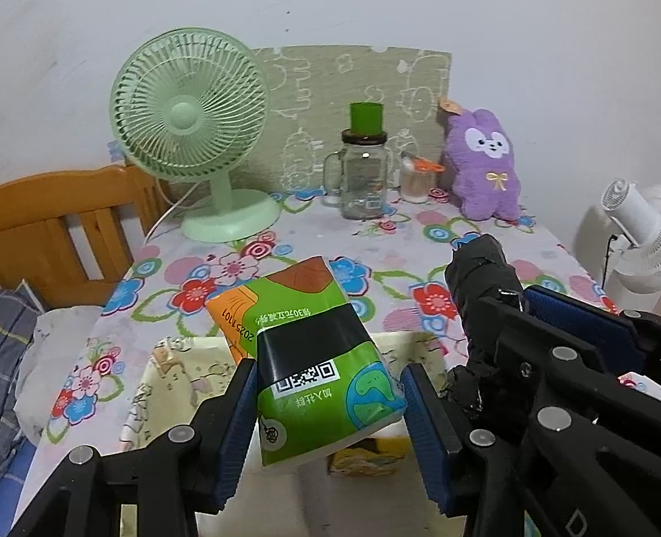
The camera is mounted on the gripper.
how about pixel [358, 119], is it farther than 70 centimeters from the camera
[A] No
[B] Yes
A

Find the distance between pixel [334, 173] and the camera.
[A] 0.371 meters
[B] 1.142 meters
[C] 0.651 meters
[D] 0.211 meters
C

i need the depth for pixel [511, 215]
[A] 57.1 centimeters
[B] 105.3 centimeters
A

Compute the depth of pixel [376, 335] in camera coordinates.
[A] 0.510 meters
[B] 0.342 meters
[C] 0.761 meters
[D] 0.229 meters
D

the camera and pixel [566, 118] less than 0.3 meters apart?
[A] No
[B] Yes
A

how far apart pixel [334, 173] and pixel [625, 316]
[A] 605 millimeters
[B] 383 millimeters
A

